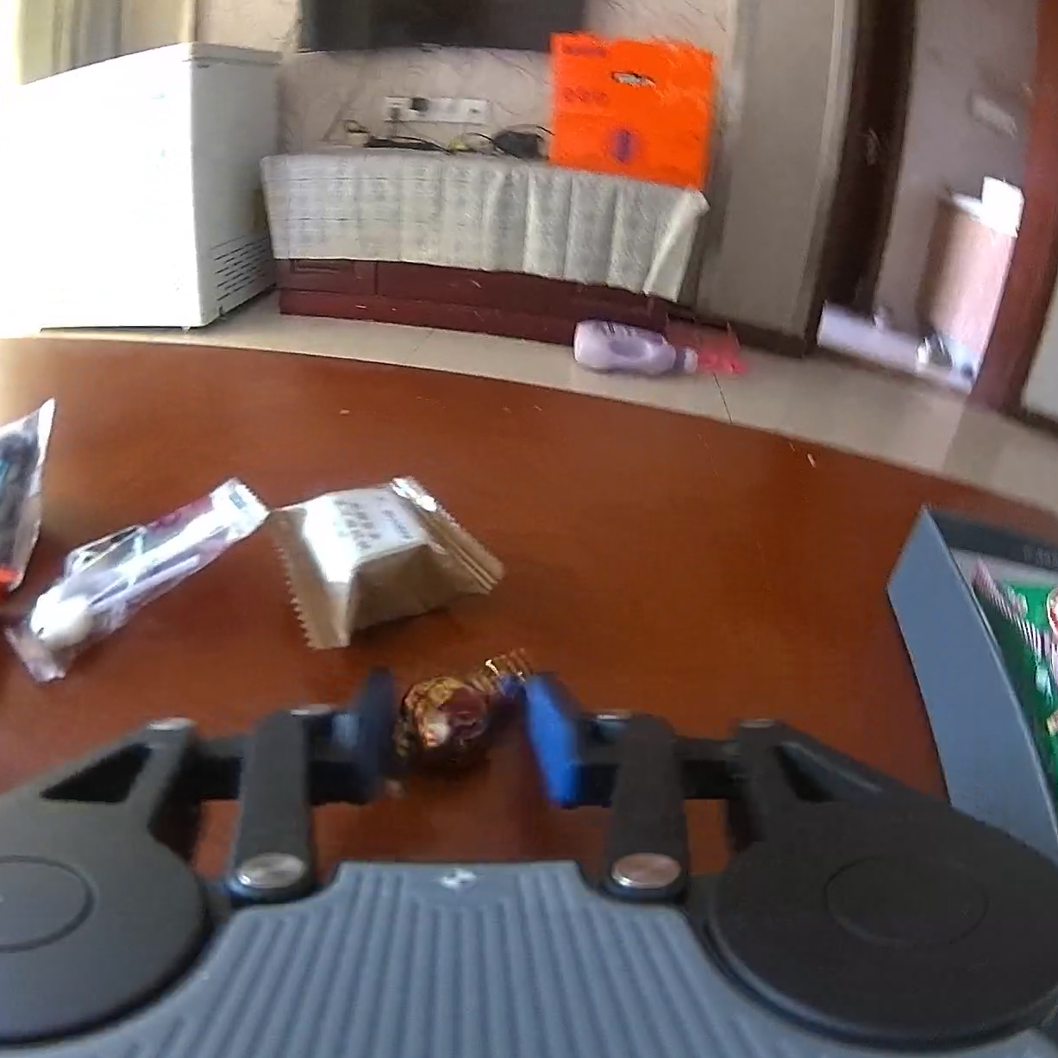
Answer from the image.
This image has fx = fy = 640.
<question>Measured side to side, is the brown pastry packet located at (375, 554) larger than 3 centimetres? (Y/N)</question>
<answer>Y</answer>
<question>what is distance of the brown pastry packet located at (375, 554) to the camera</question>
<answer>Approximately 0.183 metres</answer>
